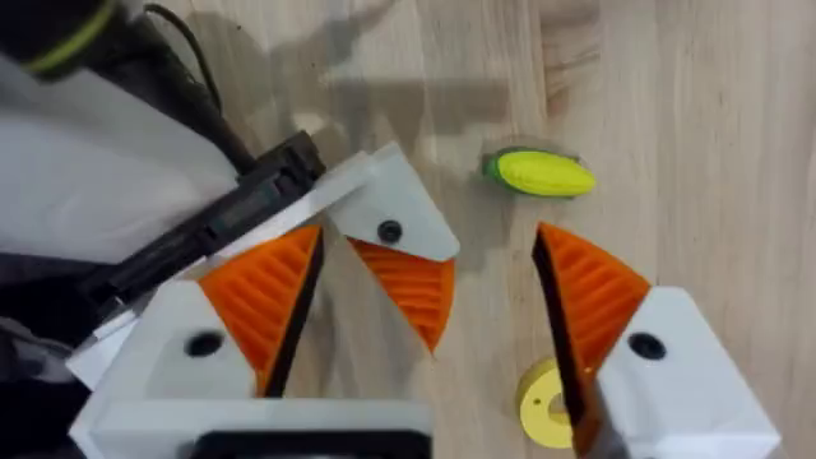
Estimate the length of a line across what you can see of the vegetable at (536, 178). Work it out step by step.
True span ≈ 3.8 cm
Opposite edges: (533, 196), (543, 148)
Apparent span = sqrt((543 - 533)^2 + (196 - 148)^2) = 49 px
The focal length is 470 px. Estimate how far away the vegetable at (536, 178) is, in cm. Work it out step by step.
Distance = focal length * true span / apparent span = 470 * 3.8 / 49 = 36.4 cm
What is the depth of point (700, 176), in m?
0.403
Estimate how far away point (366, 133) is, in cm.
36.5
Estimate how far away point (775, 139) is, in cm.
40.2
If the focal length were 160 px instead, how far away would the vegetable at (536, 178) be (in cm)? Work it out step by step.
Distance = focal length * true span / apparent span = 160 * 3.8 / 49 = 12.4 cm
